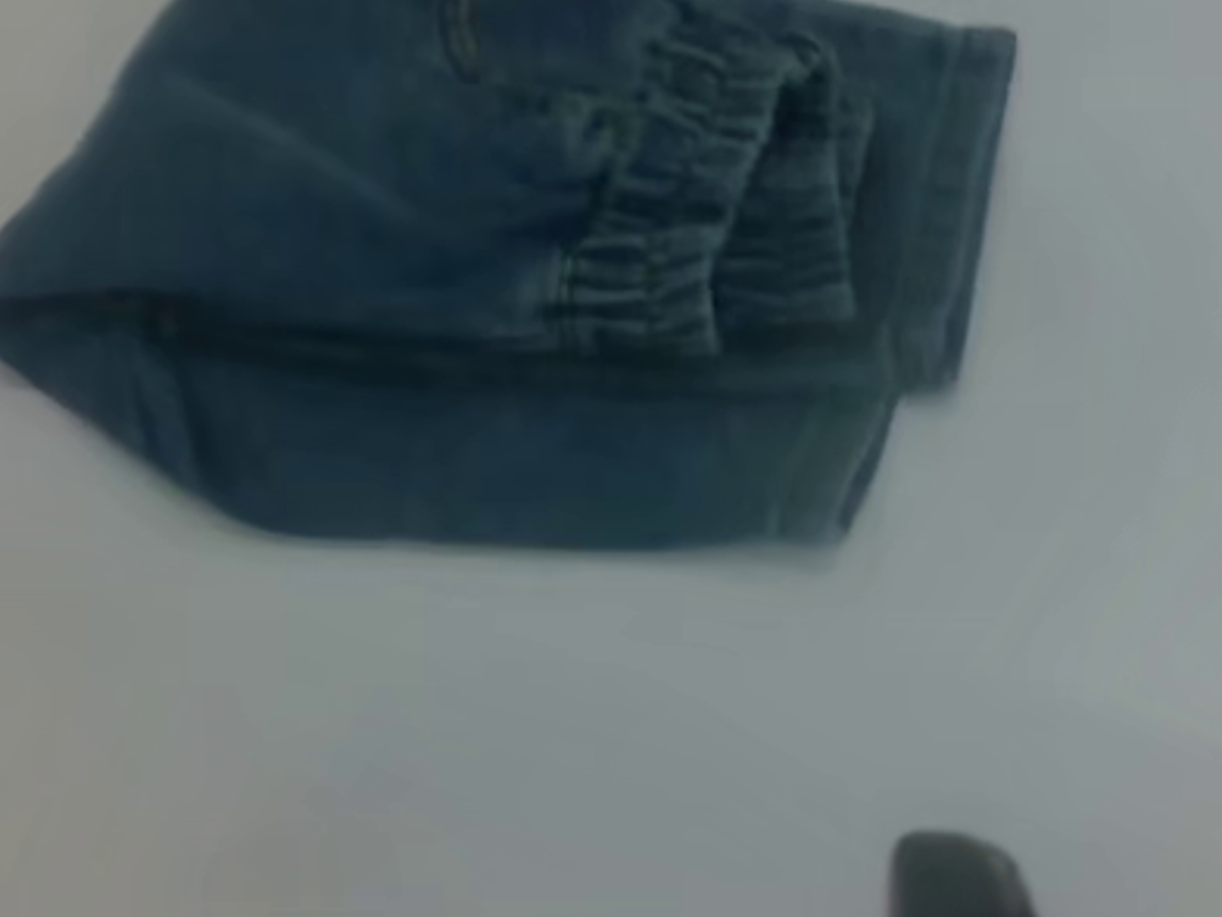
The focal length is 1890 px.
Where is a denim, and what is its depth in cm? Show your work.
Location: (487, 219)
Edges: (106, 105), (950, 382)
Span in pixels = √((950 - 106)² + (382 - 105)²) = 888 px
Real span ≈ 27.3 cm
Depth = focal length × real span / span in pixels = 1890 × 27.3 / 888 = 58.1 cm
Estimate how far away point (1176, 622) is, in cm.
53.0
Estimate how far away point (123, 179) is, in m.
0.57
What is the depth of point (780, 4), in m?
0.69
